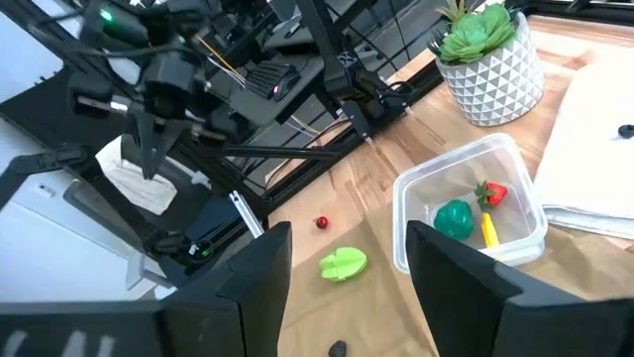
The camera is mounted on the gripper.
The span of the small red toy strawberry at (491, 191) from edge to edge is 1.4 in.
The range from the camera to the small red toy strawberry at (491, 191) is 16.2 in.
